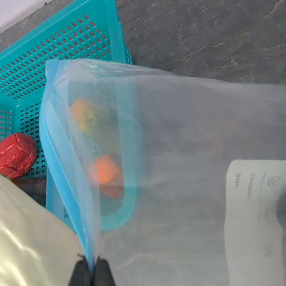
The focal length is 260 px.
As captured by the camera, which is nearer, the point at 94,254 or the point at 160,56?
the point at 94,254

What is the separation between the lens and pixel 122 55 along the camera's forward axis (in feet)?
0.90

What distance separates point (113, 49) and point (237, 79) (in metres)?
0.15

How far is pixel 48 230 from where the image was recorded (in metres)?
0.12

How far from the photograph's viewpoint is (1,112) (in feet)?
1.55

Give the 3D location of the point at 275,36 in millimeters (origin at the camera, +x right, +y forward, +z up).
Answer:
(140, 314, 110)

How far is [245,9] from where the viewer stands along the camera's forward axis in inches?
13.05

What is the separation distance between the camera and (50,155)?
9.9cm

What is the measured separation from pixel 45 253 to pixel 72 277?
0.04m

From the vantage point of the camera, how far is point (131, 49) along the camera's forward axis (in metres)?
0.40

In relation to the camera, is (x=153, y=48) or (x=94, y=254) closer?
(x=94, y=254)

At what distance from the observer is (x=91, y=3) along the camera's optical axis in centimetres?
31.3

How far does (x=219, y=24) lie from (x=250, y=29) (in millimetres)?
36

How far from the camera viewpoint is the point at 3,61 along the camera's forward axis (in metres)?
0.39

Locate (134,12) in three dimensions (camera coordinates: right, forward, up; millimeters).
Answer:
(-15, 405, 191)

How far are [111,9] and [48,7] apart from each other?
1.009 feet

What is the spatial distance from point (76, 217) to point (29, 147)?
1.237 feet

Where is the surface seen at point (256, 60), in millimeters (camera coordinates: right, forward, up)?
(122, 320, 87)

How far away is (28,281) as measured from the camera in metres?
0.11

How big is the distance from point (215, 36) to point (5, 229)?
1.057ft
